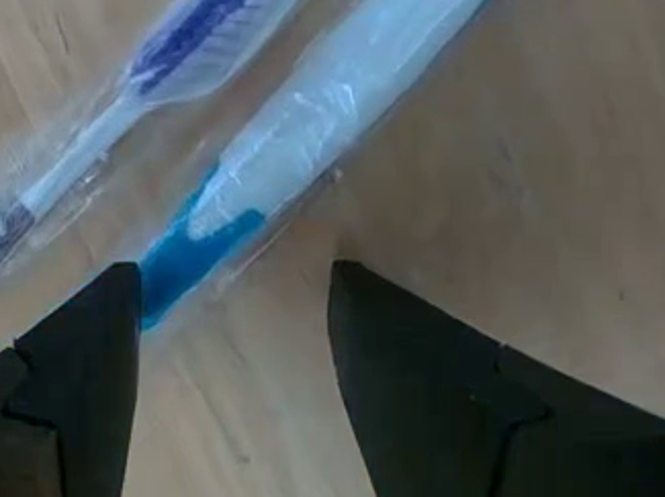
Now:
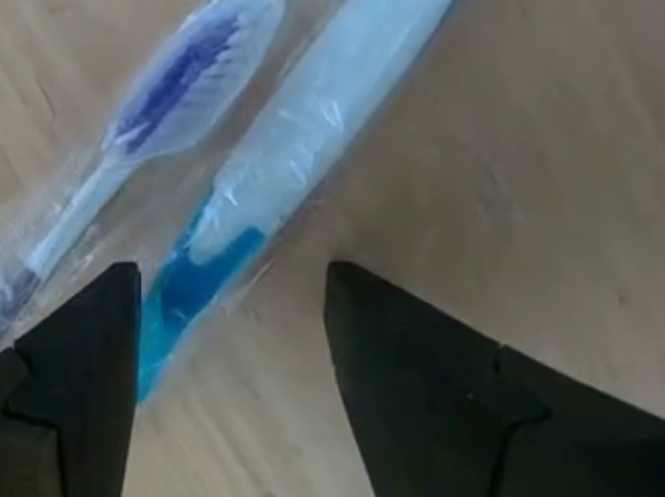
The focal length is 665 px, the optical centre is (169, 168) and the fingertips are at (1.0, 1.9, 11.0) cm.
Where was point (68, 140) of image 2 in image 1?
[80, 76]
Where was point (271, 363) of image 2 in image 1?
[260, 324]
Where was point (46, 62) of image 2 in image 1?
out of view
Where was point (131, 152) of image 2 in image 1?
[145, 93]
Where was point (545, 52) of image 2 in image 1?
[587, 46]
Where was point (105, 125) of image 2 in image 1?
[120, 63]
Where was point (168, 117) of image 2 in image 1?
[187, 61]
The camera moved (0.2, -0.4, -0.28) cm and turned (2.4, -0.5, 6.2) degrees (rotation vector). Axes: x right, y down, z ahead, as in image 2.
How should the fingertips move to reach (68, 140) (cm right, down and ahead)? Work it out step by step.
Same point in image 1: (80, 76)
Lens distortion: small
Without the rotation = (80, 76) rotated by (-2.4, 0.5, -6.2) degrees = (78, 114)
Parallax in y = 114 - 140 = -26 px
Pixels from centre = 114 - 168 = -54 px
Depth = (focal length * move down - pixels from centre * move ahead) / parallax = (665 * (-0.4) - (-54) * (-0.28)) / (-26) = (-266 - 15.12) / (-26) = -281.12 / (-26) = 10.8 cm
Right of the camera = (x - centre x) * depth / focal length = (68 - 169) * 10.8 / 665 = -1.6 cm
Down from the camera = (y - centre y) * depth / focal length = (140 - 168) * 10.8 / 665 = -0.5 cm
Offset = (right, down, depth) - fingertips = (-1.6, -0.5, 10.8) - (1.0, 1.9, 11.0) = (-2.6, -2.4, -0.2) cm
If I closed now, would that point be between the fingertips? no
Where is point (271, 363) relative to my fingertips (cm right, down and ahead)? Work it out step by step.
Same point in image 1: (260, 324)
Lens distortion: small
Without the rotation = (260, 324) rotated by (-2.4, 0.5, -6.2) degrees = (285, 343)
Parallax in y = 343 - 363 = -20 px
Pixels from centre = 343 - 168 = 175 px
Depth = (focal length * move down - pixels from centre * move ahead) / parallax = (665 * (-0.4) - 175 * (-0.28)) / (-20) = (-266 - (-49)) / (-20) = -217 / (-20) = 10.8 cm
Right of the camera = (x - centre x) * depth / focal length = (271 - 169) * 10.8 / 665 = 1.7 cm
Down from the camera = (y - centre y) * depth / focal length = (363 - 168) * 10.8 / 665 = 3.2 cm
Offset = (right, down, depth) - fingertips = (1.7, 3.2, 10.8) - (1.0, 1.9, 11.0) = (0.7, 1.3, -0.2) cm
If I closed now, would that point be between the fingertips? maybe
